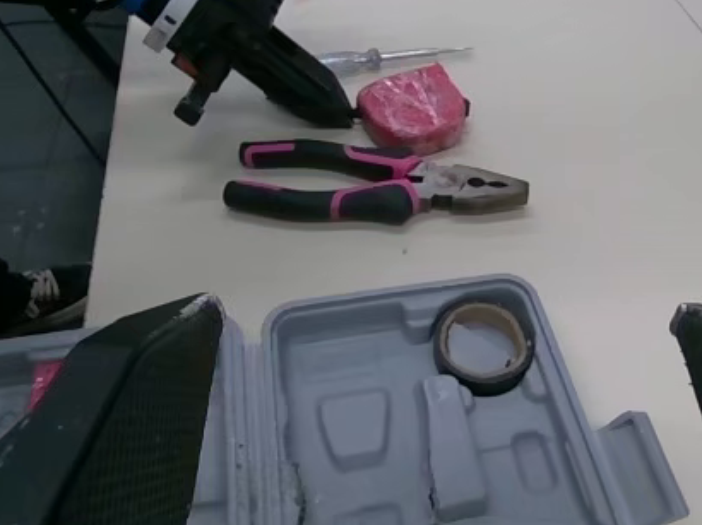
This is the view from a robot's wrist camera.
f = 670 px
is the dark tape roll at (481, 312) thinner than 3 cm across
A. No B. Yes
A
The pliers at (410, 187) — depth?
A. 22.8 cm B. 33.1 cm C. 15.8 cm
B
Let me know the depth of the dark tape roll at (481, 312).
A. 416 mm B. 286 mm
B
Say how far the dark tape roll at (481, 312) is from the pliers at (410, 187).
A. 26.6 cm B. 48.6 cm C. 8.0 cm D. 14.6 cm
C
